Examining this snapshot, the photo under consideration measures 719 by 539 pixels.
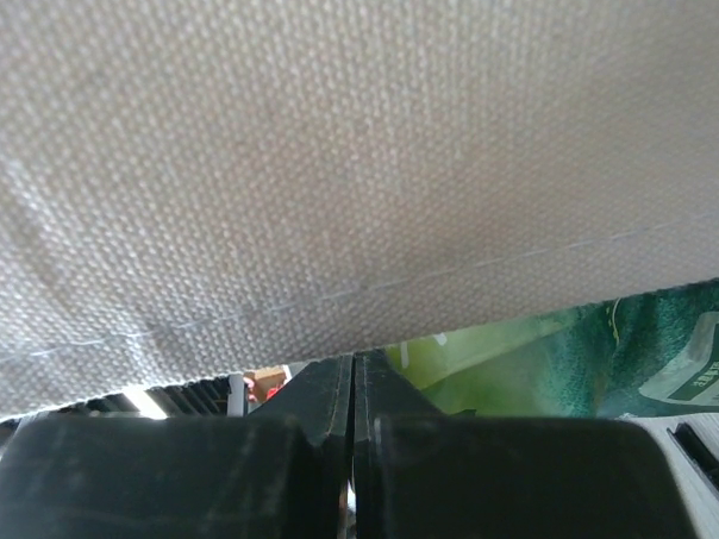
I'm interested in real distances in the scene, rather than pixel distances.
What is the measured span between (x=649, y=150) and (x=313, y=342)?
0.163 ft

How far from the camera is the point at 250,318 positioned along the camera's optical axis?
0.06 meters

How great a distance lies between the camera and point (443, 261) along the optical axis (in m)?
0.06

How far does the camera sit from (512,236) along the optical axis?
6.3 cm

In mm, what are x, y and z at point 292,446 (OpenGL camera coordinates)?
(-6, -15, -40)

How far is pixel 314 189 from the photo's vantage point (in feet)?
0.18

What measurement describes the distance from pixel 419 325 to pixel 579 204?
0.087ft

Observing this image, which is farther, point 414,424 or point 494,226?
point 494,226

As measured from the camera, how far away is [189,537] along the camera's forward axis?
28 millimetres

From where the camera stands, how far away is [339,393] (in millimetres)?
89

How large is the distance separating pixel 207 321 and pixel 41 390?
24 millimetres

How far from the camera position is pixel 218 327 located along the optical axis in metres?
0.06

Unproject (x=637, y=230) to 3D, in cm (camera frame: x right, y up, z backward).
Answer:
(3.8, 0.5, -6.2)

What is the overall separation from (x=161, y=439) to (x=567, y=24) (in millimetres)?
54

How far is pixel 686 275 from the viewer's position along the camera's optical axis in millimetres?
64

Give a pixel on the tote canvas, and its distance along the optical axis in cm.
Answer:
[338,168], 5.5 cm

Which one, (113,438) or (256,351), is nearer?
(113,438)
